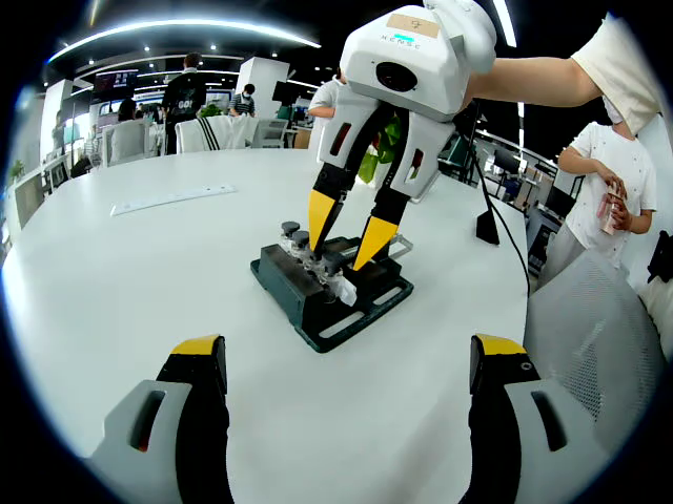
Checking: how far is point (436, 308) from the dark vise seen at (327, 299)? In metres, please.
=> Approx. 0.147 metres.
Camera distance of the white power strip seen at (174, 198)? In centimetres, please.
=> Approx. 36.0 centimetres.
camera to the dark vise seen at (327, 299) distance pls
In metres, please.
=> Approx. 0.189 metres.
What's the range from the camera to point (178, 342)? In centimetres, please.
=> Approx. 13.8 centimetres.
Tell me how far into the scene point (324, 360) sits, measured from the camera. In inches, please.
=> Approx. 6.6 inches.
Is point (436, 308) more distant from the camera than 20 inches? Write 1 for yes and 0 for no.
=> 0
